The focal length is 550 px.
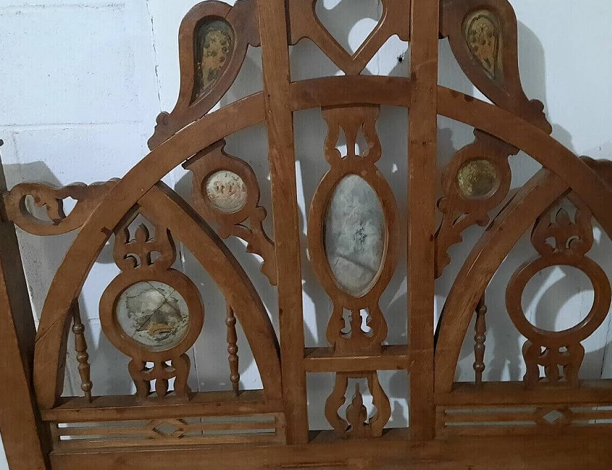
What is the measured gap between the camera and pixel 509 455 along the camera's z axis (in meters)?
0.83

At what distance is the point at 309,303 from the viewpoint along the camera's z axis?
0.92 m

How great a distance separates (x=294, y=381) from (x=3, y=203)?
18.8 inches

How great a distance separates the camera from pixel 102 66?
85 centimetres

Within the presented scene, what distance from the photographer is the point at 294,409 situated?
826mm

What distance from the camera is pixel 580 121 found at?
32.5 inches

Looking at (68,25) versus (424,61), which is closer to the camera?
(424,61)

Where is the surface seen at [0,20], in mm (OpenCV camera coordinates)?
(-448, -316, 843)

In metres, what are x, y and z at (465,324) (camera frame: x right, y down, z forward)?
(0.23, 0.13, 0.79)

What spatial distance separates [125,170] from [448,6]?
0.55 meters

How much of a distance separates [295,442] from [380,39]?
60 centimetres

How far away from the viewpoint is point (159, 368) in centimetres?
85

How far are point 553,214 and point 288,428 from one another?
0.53 m

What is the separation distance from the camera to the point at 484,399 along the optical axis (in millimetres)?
808

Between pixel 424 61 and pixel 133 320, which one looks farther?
pixel 133 320

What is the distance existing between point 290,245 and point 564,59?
500 mm

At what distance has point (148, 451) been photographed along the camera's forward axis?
86 centimetres

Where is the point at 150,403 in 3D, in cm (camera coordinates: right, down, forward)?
(-24, 26, 85)

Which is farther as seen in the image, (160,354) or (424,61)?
(160,354)

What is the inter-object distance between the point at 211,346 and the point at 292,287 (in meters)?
0.26

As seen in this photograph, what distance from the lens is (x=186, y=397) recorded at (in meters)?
0.85
